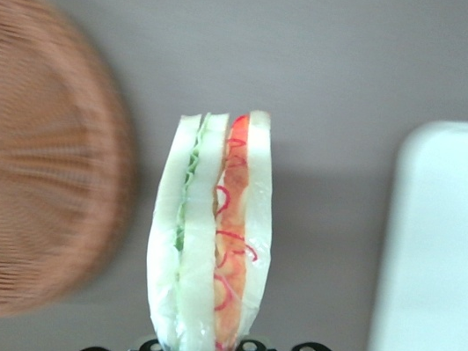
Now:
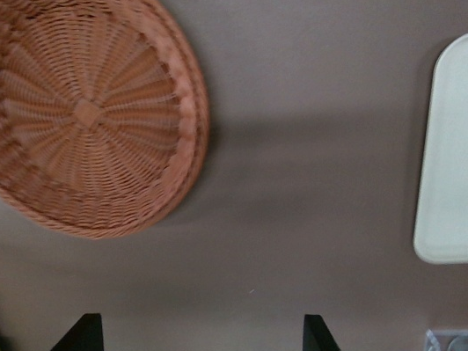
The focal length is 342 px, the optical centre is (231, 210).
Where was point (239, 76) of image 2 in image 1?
hidden
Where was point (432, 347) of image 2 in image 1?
out of view
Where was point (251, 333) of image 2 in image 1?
out of view
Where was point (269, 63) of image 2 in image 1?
hidden
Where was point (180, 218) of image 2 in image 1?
[89, 295]
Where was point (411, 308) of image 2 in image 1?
out of view
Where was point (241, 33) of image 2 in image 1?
[183, 85]
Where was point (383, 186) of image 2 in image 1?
[340, 284]
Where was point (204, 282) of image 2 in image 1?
out of view
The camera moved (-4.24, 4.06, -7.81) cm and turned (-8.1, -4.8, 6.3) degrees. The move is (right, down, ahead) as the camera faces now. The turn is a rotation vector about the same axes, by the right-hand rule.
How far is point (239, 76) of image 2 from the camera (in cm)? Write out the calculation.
Match in image 1: hidden, so can't triangulate
Estimated depth ≈ 37.6 cm
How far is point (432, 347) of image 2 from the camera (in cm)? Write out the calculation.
Match in image 1: out of view, so can't triangulate
Estimated depth ≈ 48.2 cm
